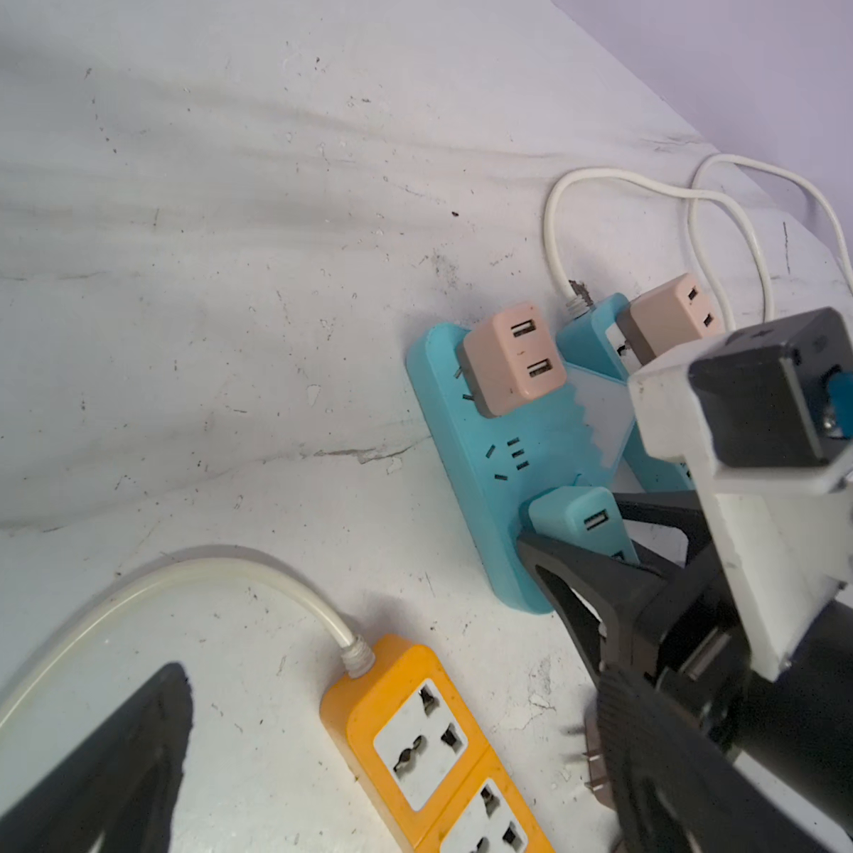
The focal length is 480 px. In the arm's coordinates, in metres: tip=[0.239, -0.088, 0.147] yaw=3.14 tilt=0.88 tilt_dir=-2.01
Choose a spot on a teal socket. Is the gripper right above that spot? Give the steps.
Teal socket: pixel (473, 466)
Where the gripper would land: (256, 636)
Offset right in the picture ≈ 0.092 m
Offset up in the picture ≈ 0.072 m
Picture right, in the arm's axes = (cos(yaw), sin(yaw)) = (cos(3.14), sin(3.14)) = (-1.000, 0.002)
Picture up, in the arm's axes = (-sin(yaw), cos(yaw)) = (-0.002, -1.000)
Move = offset right × picture right + offset up × picture up = 0.092 × (-1.000, 0.002) + 0.072 × (-0.002, -1.000) = (-0.092, -0.072) m
Target = tip + move = (0.239, -0.088) + (-0.092, -0.072) = (0.147, -0.160) m
Distance to move = √((-0.092)² + (-0.072)²) = 0.117 m
Lined up (within 0.02 m)? 0.117 ≥ 0.02, so no
